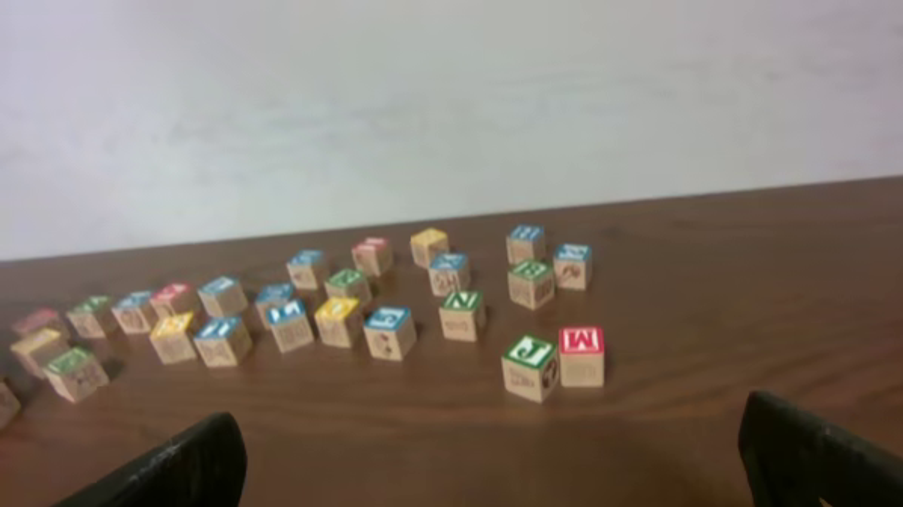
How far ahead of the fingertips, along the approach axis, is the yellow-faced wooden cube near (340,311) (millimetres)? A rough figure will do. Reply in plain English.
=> Approximately 288 mm.
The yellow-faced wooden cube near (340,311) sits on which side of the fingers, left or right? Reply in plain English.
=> Left!
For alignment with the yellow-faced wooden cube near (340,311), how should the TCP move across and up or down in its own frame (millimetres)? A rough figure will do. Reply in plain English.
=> Go 118 mm to the left and 133 mm down.
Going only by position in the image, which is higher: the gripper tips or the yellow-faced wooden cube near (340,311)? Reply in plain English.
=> In the image, the yellow-faced wooden cube near (340,311) appears higher than the gripper tips.
